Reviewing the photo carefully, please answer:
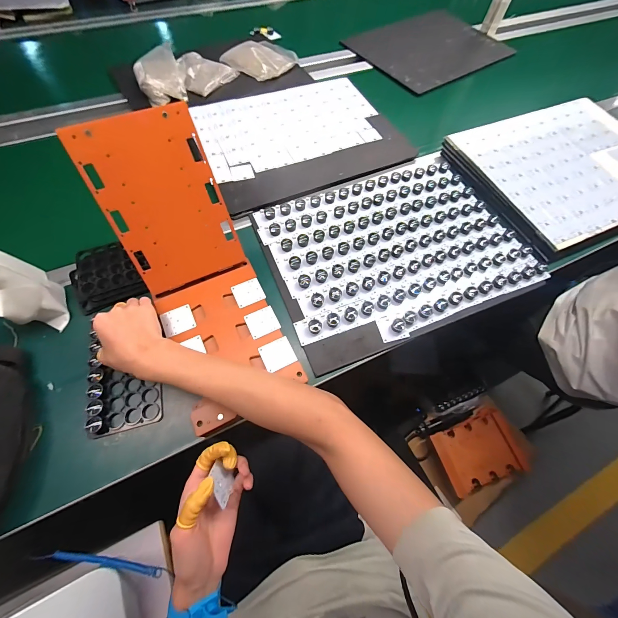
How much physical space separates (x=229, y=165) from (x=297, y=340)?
0.443 metres

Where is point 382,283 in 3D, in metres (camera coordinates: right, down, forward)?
(0.140, -0.048, 0.537)

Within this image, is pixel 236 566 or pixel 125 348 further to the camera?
pixel 236 566

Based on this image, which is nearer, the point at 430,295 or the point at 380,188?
the point at 430,295

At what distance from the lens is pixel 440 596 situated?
0.219m

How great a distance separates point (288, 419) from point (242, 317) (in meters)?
0.203

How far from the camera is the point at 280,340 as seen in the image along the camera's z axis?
0.447 metres

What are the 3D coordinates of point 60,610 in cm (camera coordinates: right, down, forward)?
(-33.7, 40.9, 38.4)

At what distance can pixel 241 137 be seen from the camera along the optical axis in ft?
2.244

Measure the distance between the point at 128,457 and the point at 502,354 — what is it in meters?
1.004

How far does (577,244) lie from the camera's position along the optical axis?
569 mm

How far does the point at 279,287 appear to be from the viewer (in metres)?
0.518

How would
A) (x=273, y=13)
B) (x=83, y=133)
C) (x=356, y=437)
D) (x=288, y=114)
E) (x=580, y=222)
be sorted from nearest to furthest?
(x=356, y=437) → (x=83, y=133) → (x=580, y=222) → (x=288, y=114) → (x=273, y=13)

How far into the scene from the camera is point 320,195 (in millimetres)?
614

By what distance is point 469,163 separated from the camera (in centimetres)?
65.0

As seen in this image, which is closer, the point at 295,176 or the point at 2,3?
the point at 295,176

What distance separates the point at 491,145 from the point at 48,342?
98.6 cm

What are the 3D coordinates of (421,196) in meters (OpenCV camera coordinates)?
(0.253, -0.253, 0.636)

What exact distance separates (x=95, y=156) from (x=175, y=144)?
0.331ft

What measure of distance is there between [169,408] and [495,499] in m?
1.063

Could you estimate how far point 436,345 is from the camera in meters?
0.994

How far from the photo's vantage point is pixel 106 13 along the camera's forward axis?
986 mm

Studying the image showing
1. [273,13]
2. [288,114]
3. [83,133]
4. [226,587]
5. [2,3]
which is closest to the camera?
[83,133]
